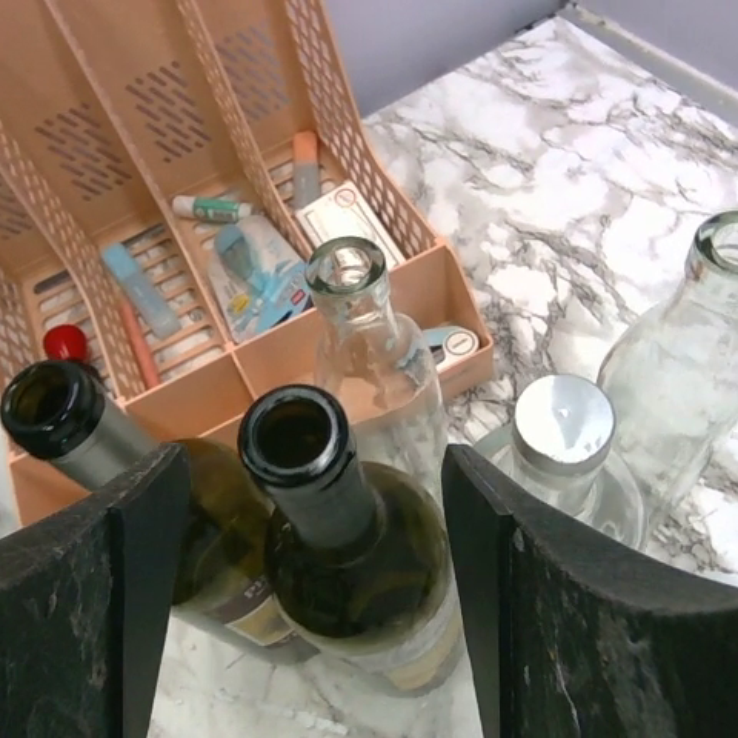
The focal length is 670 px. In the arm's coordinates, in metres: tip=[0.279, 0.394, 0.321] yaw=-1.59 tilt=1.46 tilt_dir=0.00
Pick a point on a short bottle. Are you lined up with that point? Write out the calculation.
Short bottle: at (548, 449)
Spot straight below the gripper: (338, 501)
Error right in the picture ≈ 0.061 m
Error up in the picture ≈ 0.031 m
Picture right, in the arm's axes = (cos(yaw), sin(yaw)) = (cos(-1.59), sin(-1.59)) = (-0.019, -1.000)
Picture up, in the arm's axes = (-sin(yaw), cos(yaw)) = (1.000, -0.019)
Move = error right × picture right + error up × picture up = 0.061 × (-0.019, -1.000) + 0.031 × (1.000, -0.019) = (0.030, -0.062) m
New position = tip + move = (0.279, 0.394) + (0.030, -0.062) = (0.309, 0.332) m
Distance to move = √(0.030² + (-0.062)²) = 0.069 m
Lined up (within 0.02 m)? 0.069 ≥ 0.02, so no
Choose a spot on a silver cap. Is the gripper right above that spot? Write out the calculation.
Silver cap: at (561, 408)
Spot straight below the gripper: (338, 501)
Error right in the picture ≈ 0.068 m
Error up in the picture ≈ 0.045 m
Picture right, in the arm's axes = (cos(yaw), sin(yaw)) = (cos(-1.59), sin(-1.59)) = (-0.019, -1.000)
Picture up, in the arm's axes = (-sin(yaw), cos(yaw)) = (1.000, -0.019)
Move = error right × picture right + error up × picture up = 0.068 × (-0.019, -1.000) + 0.045 × (1.000, -0.019) = (0.044, -0.069) m
New position = tip + move = (0.279, 0.394) + (0.044, -0.069) = (0.323, 0.325) m
Distance to move = √(0.044² + (-0.069)²) = 0.082 m
Lined up (within 0.02 m)? 0.082 ≥ 0.02, so no
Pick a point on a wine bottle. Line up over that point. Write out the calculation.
Wine bottle: at (63, 422)
Spot straight below the gripper: (338, 501)
Error right in the picture ≈ -0.078 m
Error up in the picture ≈ 0.026 m
Picture right, in the arm's axes = (cos(yaw), sin(yaw)) = (cos(-1.59), sin(-1.59)) = (-0.019, -1.000)
Picture up, in the arm's axes = (-sin(yaw), cos(yaw)) = (1.000, -0.019)
Move = error right × picture right + error up × picture up = -0.078 × (-0.019, -1.000) + 0.026 × (1.000, -0.019) = (0.027, 0.078) m
New position = tip + move = (0.279, 0.394) + (0.027, 0.078) = (0.306, 0.472) m
Distance to move = √(0.027² + 0.078²) = 0.083 m
Lined up to begin with (within 0.02 m)? 0.083 ≥ 0.02, so no
